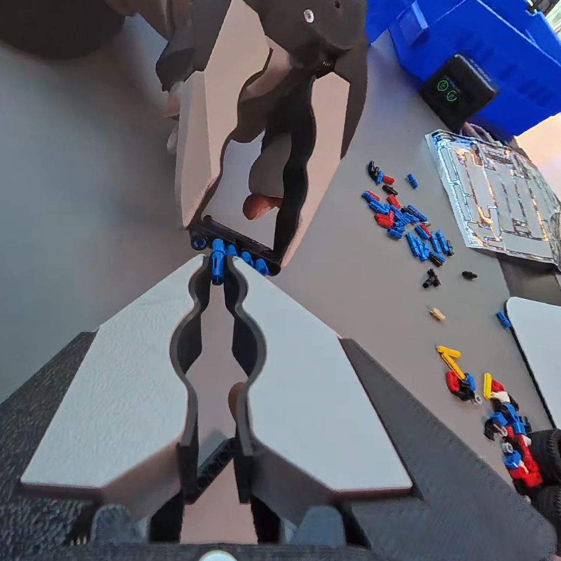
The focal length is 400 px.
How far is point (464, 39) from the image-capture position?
56.6cm

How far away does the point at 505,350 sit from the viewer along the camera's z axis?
15.60 inches

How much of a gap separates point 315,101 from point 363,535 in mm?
191

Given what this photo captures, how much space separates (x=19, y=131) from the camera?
211mm

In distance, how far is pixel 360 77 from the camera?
0.226 metres

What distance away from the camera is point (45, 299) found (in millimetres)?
178

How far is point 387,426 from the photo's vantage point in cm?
7.7

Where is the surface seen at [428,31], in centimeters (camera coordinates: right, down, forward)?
(17.3, -30.7, 55.0)

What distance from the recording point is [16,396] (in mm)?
71

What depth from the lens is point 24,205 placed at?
0.632 feet

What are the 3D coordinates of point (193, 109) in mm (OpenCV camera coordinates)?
(-38, -70, 165)

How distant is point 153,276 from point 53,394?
0.151m

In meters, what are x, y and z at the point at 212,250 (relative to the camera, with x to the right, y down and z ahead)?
(-0.029, -0.011, 0.161)

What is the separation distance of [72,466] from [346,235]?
0.989 ft

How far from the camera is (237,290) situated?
4.68 inches
